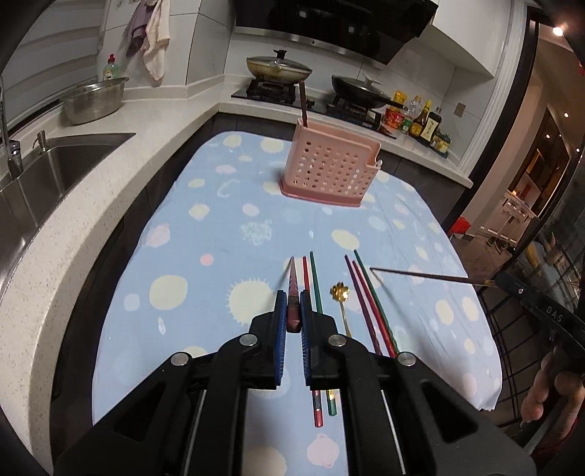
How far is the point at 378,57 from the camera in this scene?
89.6cm

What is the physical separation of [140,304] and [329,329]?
0.236 metres

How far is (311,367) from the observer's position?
69 millimetres

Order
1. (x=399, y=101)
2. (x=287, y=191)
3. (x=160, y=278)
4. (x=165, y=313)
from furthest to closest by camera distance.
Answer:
(x=399, y=101), (x=287, y=191), (x=160, y=278), (x=165, y=313)

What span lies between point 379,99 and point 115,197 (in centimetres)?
103.5

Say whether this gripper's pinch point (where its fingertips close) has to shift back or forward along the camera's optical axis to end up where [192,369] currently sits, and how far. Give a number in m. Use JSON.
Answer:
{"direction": "back", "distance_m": 0.067}

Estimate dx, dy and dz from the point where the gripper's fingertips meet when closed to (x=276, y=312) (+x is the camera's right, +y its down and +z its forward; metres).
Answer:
(-0.007, 0.000, -0.030)

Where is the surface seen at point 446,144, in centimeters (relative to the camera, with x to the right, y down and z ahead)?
(92.6, -55.8, 103.7)

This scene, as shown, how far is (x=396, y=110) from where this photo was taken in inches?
45.62

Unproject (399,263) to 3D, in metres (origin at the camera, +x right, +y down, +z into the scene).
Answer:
(0.200, 0.048, 0.388)

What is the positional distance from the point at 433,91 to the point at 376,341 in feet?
5.352

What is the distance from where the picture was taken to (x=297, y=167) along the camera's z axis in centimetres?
40.2

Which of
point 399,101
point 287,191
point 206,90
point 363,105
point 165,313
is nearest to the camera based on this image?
point 165,313

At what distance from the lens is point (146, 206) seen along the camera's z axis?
36.6 centimetres

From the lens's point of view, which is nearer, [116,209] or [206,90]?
[116,209]

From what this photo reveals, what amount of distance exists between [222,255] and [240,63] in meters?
1.268

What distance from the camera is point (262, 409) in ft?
0.582

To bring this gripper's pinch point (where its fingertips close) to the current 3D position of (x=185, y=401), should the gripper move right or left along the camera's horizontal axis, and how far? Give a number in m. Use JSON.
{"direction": "left", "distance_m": 0.033}

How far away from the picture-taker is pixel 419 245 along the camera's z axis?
450mm

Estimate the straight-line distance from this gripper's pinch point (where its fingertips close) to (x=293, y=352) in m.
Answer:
0.140

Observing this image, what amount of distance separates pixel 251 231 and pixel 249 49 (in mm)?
1232

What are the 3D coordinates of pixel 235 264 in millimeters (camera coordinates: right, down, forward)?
(-78, 36, 296)

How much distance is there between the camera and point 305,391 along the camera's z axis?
0.660 ft

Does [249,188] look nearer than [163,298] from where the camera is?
No

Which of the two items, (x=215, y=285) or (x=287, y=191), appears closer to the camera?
(x=215, y=285)

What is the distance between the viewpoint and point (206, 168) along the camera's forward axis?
0.437 meters

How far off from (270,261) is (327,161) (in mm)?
211
